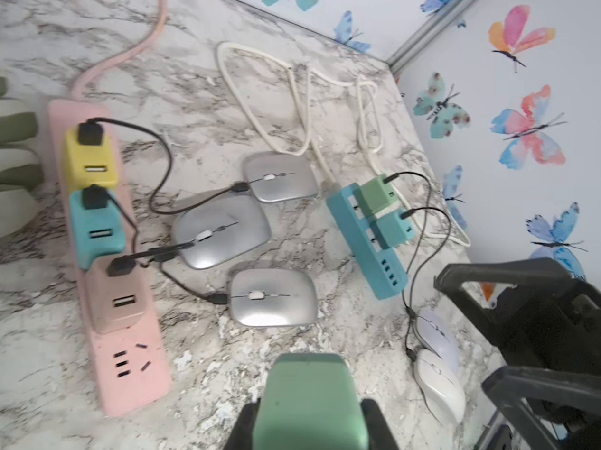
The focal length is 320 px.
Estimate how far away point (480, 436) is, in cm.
50.5
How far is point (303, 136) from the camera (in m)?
0.48
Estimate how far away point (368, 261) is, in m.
0.45
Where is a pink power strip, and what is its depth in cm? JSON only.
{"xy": [126, 351], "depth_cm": 22.7}
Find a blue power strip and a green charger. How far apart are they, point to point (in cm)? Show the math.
Blue power strip: at (380, 264), depth ≈ 44.3 cm
Green charger: at (310, 434), depth ≈ 6.8 cm
Gap across the image ≈ 10.8 cm
Depth gap = 44.3 - 6.8 = 37.5 cm
Total distance = √(gap across the image² + depth gap²) = √(10.8² + 37.5²) = 39.0 cm
